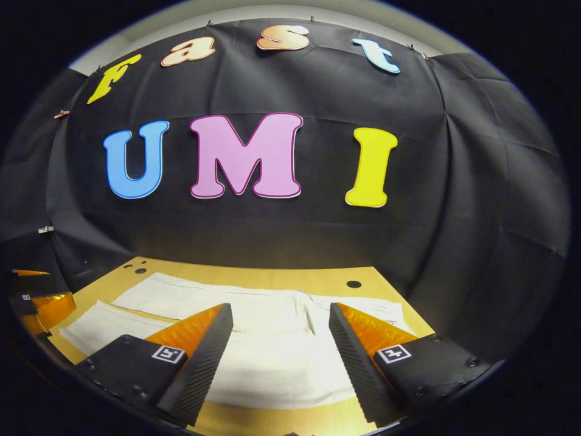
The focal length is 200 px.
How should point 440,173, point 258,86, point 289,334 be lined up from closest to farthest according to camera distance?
point 289,334 → point 258,86 → point 440,173

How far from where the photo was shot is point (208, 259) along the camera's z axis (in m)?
0.695

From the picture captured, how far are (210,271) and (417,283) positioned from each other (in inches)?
34.85

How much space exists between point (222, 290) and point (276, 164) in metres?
0.471

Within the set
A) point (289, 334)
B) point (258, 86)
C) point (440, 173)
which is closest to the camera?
point (289, 334)

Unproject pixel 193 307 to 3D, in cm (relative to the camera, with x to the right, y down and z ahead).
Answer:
(-26.6, 28.0, 43.4)

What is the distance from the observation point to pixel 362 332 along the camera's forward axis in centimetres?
9.2

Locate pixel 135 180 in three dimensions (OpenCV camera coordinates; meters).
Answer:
(-0.560, -0.161, 0.532)

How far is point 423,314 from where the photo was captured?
607 mm

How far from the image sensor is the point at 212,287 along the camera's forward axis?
0.551 m

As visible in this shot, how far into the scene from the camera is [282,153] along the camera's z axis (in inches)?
21.54

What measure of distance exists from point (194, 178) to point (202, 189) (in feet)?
0.165

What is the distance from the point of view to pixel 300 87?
0.470m

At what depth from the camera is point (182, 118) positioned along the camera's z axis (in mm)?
480

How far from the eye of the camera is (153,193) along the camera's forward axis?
0.567 meters

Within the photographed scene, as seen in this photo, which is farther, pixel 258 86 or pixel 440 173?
pixel 440 173

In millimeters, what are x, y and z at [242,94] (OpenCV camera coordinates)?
(-140, -432, 468)

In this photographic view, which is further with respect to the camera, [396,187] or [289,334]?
[396,187]

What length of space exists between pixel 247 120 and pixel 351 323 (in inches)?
23.38

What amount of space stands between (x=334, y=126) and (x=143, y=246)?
2.926 feet

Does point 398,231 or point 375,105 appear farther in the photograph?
point 398,231

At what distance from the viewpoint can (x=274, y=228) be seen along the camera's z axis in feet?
2.121

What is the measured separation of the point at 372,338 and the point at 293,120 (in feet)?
1.934
